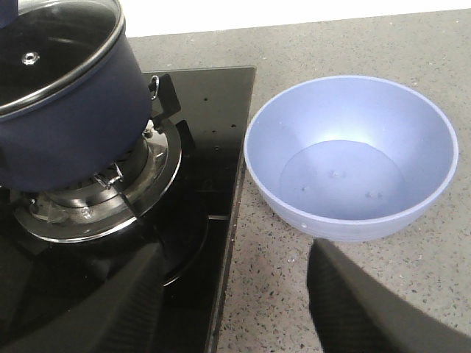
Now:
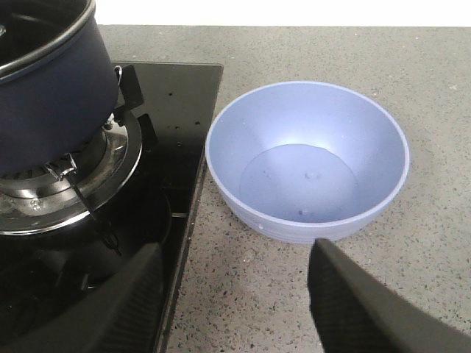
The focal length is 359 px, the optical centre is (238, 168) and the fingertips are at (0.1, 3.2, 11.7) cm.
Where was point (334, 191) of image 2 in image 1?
[378, 187]
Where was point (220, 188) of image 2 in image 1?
[260, 189]
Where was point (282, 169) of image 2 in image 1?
[322, 167]
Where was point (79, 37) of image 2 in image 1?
[113, 54]
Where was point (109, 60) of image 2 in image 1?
[141, 75]
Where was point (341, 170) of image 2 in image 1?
[385, 165]
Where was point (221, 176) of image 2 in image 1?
[261, 177]
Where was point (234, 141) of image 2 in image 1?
[271, 141]
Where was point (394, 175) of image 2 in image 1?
[442, 167]
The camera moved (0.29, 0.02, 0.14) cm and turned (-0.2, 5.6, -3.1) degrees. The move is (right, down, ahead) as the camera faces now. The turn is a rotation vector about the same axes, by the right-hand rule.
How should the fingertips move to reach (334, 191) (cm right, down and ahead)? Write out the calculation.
In image 1: (378, 187)
Lens distortion: small
Without the rotation = (378, 187) rotated by (0.2, -5.6, 3.1) degrees = (338, 192)
Shift in x = 338 - 334 = 4 px, too small to triangulate
Estimated depth: about 31.9 cm
Right of the camera = (x - centre x) * depth / focal length = (334 - 238) * 31.9 / 359 = 8.5 cm
Down from the camera = (y - centre y) * depth / focal length = (191 - 168) * 31.9 / 359 = 2.0 cm
From the fingertips = (right, down, depth) - fingertips = (8.5, 2.0, 31.9) - (0.1, 3.2, 11.7) = (8.4, -1.2, 20.2) cm
Would closing now pinch that exact spot? no
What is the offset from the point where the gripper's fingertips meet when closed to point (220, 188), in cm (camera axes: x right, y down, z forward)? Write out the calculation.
In image 1: (260, 189)
Lens distortion: small
Without the rotation = (260, 189) rotated by (0.2, -5.6, 3.1) degrees = (224, 188)
Shift in x = 224 - 220 = 4 px, too small to triangulate
Estimated depth: about 24.7 cm
Right of the camera = (x - centre x) * depth / focal length = (220 - 238) * 24.7 / 359 = -1.2 cm
Down from the camera = (y - centre y) * depth / focal length = (188 - 168) * 24.7 / 359 = 1.4 cm
From the fingertips = (right, down, depth) - fingertips = (-1.2, 1.4, 24.7) - (0.1, 3.2, 11.7) = (-1.3, -1.8, 13.0) cm
Would closing now pinch that exact spot? no
